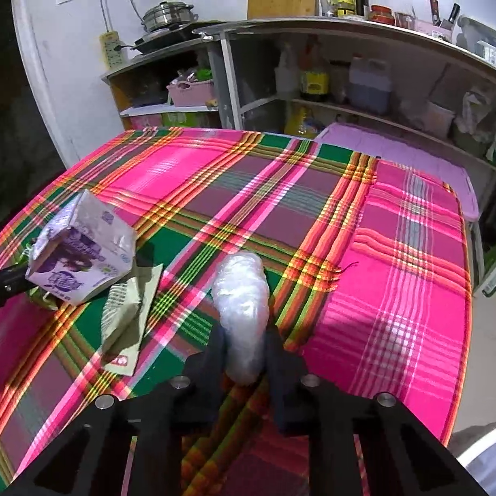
To set a sponge in the same half of the image as the pale flat wrapper, should the robot put it in the right or left half? Format: JSON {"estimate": "left"}
Which horizontal direction in the camera image points from the white plastic wad toward the pale flat wrapper: right or left? Format: JSON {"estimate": "left"}
A vertical line starts at the photo's centre and slides sideways. To cross the carton @ (82,255) before reaching a side edge, which way should it slide, right or left? Format: JSON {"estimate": "left"}
